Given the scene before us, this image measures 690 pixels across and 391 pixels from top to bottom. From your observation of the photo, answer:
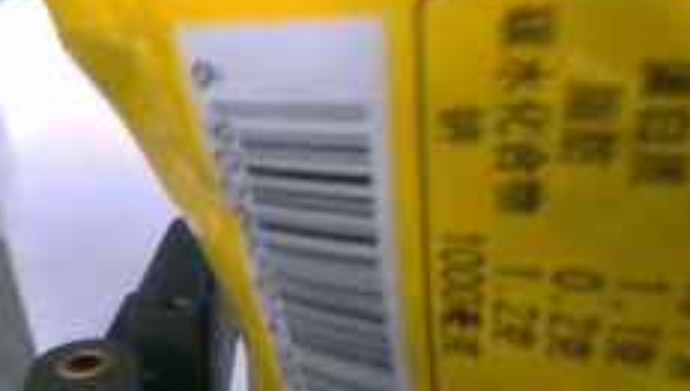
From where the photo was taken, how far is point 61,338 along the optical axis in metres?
0.215

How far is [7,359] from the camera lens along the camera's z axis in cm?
103.6

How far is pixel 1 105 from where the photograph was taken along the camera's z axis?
30.5 centimetres

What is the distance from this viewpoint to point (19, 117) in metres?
0.297

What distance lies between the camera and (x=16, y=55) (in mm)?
332

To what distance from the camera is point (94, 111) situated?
29.2cm

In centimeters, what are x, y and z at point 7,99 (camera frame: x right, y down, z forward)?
(-16.5, -4.7, 30.8)

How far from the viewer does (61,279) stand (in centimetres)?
23.2

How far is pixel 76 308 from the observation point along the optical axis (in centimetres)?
22.3

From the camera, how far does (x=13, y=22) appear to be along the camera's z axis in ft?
1.157
